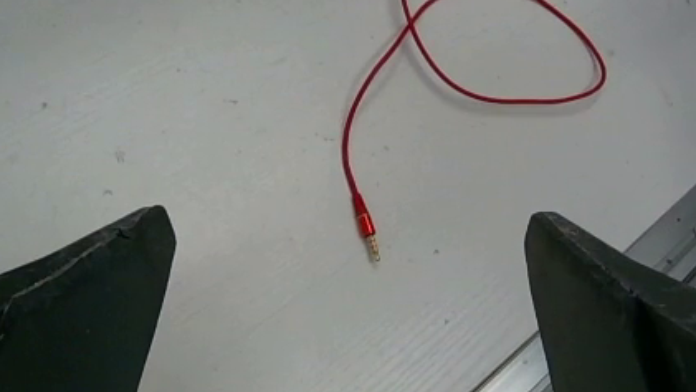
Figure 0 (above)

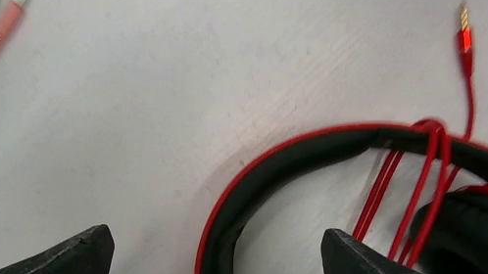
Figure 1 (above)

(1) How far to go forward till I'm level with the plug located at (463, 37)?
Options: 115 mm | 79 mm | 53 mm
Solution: 115 mm
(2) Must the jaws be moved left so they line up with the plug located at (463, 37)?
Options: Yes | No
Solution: No
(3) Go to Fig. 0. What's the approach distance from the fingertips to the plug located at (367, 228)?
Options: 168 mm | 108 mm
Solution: 108 mm
